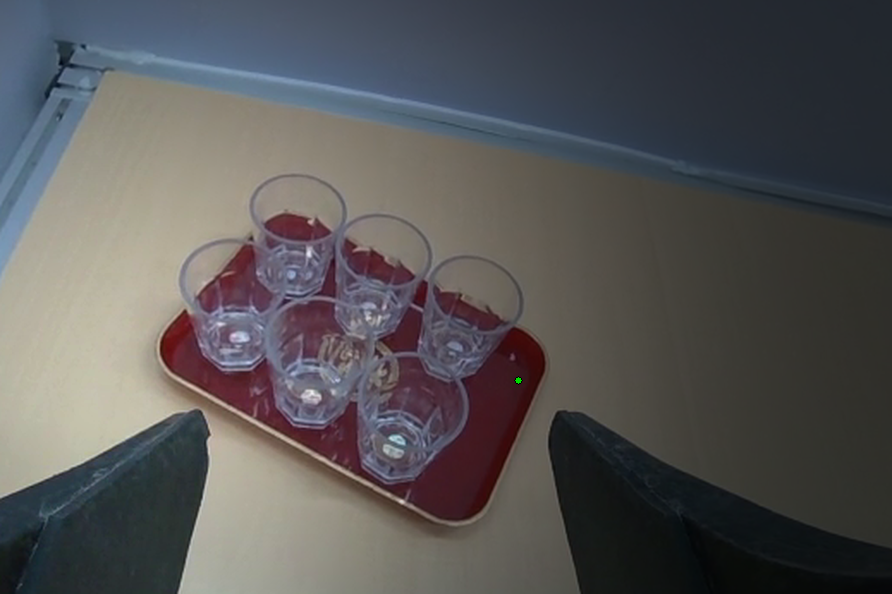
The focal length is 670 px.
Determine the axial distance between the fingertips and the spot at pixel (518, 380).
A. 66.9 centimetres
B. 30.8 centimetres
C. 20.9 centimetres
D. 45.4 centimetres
C
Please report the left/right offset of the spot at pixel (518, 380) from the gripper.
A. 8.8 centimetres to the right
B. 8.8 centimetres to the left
A
